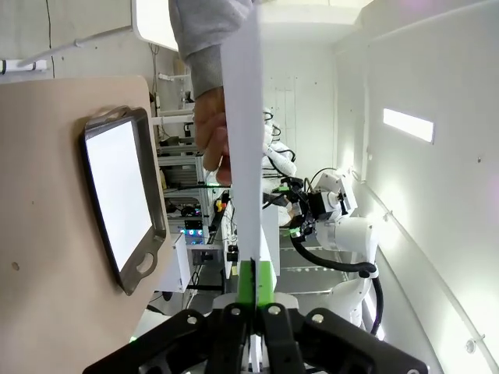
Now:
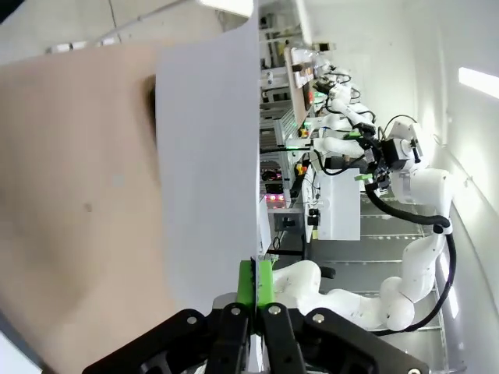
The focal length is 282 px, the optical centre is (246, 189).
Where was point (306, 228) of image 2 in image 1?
[226, 264]
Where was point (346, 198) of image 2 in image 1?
[265, 235]
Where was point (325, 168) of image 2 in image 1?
hidden
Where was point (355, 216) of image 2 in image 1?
[274, 252]
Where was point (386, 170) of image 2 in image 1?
[312, 222]
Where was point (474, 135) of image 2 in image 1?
[394, 172]
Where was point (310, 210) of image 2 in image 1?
[229, 247]
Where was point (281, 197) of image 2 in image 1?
[199, 232]
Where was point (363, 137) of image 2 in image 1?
[291, 191]
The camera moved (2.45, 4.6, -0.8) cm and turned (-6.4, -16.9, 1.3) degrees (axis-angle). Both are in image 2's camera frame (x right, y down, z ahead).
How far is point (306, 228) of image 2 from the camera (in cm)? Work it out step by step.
Same point in image 1: (226, 264)
Lens distortion: small
Corrected for the turn = (226, 264) rotated by (6.4, 16.9, -1.3) degrees = (311, 232)
Shift in x = 311 - 306 = 5 px, too small to triangulate
Depth ~ 251.1 cm
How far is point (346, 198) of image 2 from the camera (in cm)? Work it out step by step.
Same point in image 1: (265, 235)
Lens distortion: small
Corrected for the turn = (265, 235) rotated by (6.4, 16.9, -1.3) degrees = (353, 203)
Shift in x = 353 - 346 = 7 px, too small to triangulate
Depth ~ 235.9 cm
